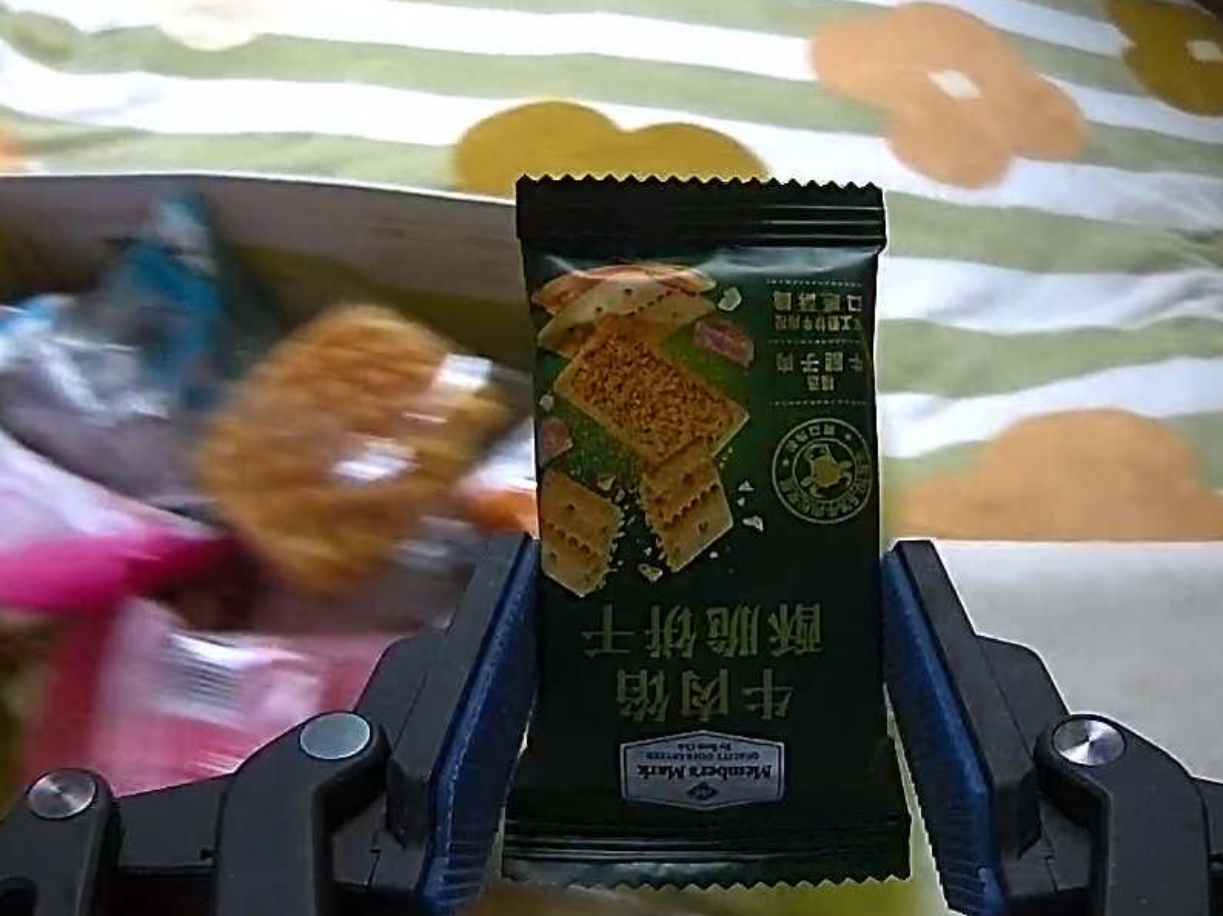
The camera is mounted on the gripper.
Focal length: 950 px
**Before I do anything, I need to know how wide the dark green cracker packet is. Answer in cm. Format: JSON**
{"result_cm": 4.4}

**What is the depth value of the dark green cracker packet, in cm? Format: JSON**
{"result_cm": 11.6}

